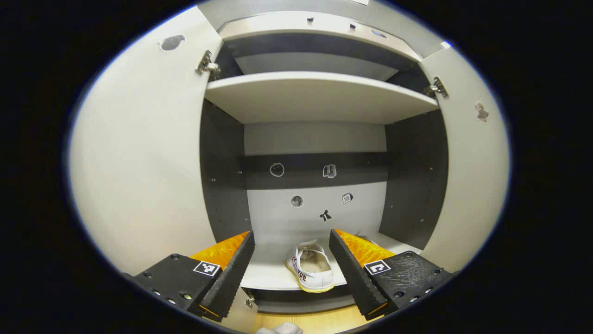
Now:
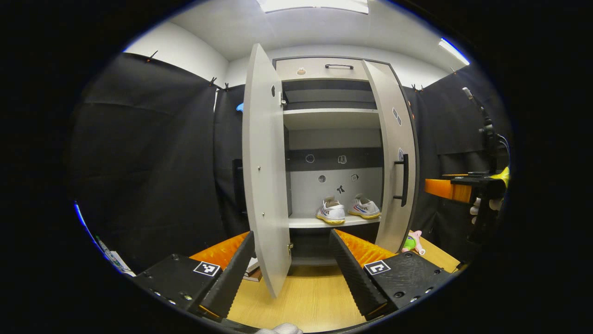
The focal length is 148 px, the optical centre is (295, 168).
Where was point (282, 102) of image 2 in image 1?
[209, 66]
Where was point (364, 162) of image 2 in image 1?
[363, 174]
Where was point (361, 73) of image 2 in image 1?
[370, 34]
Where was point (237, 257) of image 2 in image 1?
on the gripper
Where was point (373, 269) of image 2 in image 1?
on the gripper
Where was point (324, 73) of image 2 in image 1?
[306, 25]
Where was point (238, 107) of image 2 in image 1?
hidden
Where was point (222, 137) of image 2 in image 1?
hidden
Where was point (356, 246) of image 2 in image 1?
on the gripper
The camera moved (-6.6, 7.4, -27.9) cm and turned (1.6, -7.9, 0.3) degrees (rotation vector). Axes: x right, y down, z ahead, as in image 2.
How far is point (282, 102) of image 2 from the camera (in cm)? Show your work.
Same point in image 1: (209, 66)
Lens distortion: too large to triangulate
Estimated depth: about 45.2 cm
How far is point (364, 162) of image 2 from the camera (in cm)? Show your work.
Same point in image 1: (363, 174)
Lens distortion: too large to triangulate
Estimated depth: about 70.9 cm
